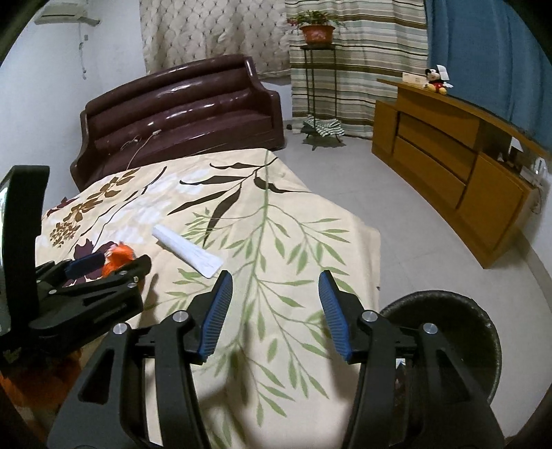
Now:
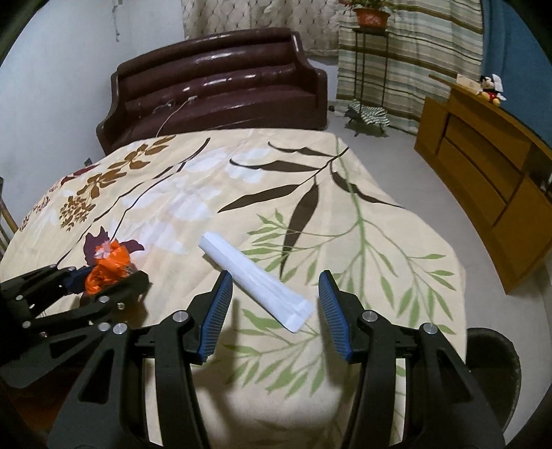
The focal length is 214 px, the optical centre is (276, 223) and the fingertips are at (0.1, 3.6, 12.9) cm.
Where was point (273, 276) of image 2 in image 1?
[198, 246]
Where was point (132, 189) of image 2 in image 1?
[108, 210]
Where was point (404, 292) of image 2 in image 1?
[294, 246]
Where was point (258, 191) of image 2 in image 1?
[197, 199]
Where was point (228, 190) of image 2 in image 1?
[176, 200]
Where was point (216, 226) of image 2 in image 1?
[164, 222]
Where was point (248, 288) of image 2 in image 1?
[181, 253]
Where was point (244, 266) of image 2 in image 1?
[181, 242]
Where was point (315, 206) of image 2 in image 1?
[234, 201]
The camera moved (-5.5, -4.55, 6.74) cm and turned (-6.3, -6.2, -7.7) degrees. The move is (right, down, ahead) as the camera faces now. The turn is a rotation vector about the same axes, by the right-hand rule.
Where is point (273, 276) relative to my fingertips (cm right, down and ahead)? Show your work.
Match in image 1: (198, 246)
Lens distortion: small
With the camera's turn undone = (198, 246) rotated by (6.3, 6.2, 7.7) degrees = (223, 213)
Disparity in y = 213 − 276 = -63 px
Pixels from centre = 213 − 223 = -10 px
Depth = (focal length × move down − pixels from centre × move ahead) / disparity = (214 × (-4.55) − (-10) × 6.74) / (-63) = (-973.7 − (-67.4)) / (-63) = -906.3 / (-63) = 14.4 cm
Right of the camera = (x − centre x) × depth / focal length = (273 − 276) × 14.4 / 214 = -0.2 cm
Down from the camera = (y − centre y) × depth / focal length = (276 − 223) × 14.4 / 214 = 3.6 cm
From the fingertips = (right, down, depth) − fingertips = (-0.2, 3.6, 14.4) − (0.1, 3.6, 12.9) = (-0.3, 0.0, 1.5) cm
Between the fingers? maybe
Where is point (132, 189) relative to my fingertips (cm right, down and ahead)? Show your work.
Match in image 1: (108, 210)
Lens distortion: too large to triangulate
Estimated depth ≈ 24.0 cm
Right of the camera ≈ -19.5 cm
Down from the camera ≈ -4.6 cm
From the fingertips = (right, down, depth) − fingertips = (-19.5, -4.6, 24.0) − (0.1, 3.6, 12.9) = (-19.6, -8.2, 11.1) cm
Between the fingers? no
